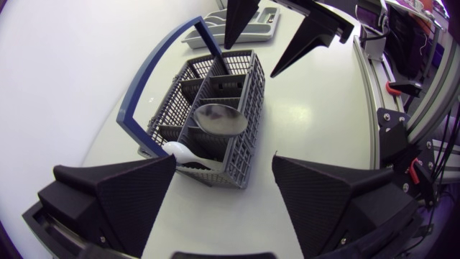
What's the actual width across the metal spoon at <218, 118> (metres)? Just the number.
0.03
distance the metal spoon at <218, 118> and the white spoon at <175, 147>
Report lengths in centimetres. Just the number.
9
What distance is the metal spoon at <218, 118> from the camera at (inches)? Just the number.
5
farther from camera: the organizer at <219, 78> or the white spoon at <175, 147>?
organizer
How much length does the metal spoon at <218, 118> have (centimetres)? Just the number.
5
